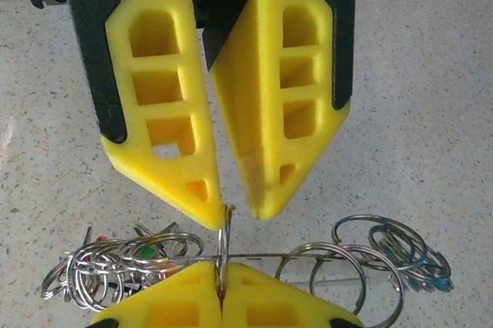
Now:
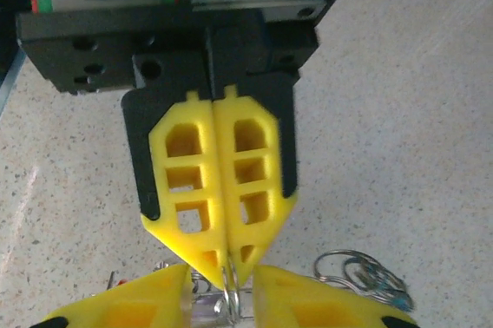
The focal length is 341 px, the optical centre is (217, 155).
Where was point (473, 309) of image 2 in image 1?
[465, 280]
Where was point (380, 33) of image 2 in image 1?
out of view
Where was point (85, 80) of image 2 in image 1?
moved
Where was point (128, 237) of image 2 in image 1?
[118, 206]
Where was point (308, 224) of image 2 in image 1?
[309, 194]
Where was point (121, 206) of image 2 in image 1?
[110, 172]
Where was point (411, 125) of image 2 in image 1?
[417, 92]
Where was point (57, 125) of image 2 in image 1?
[35, 78]
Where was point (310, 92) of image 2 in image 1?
hidden
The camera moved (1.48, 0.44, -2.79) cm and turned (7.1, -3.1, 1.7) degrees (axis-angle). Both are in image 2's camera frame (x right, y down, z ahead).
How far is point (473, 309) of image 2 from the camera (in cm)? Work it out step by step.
In image 1: (465, 280)
Lens distortion: small
Corrected for the turn = (465, 280) rotated by (-7.1, 3.1, -1.7) degrees = (514, 329)
Shift in x = 514 - 473 = 41 px
Pixels from centre = 514 - 217 = 297 px
Depth = (focal length · move right - pixels from centre · move ahead) / shift = (341 · 1.48 - 297 · (-2.79)) / 41 = (504.68 - (-828.63)) / 41 = 1333.31 / 41 = 32.5 cm
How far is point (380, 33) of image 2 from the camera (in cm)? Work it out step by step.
In image 1: out of view, so can't triangulate
Estimated depth ≈ 49.2 cm
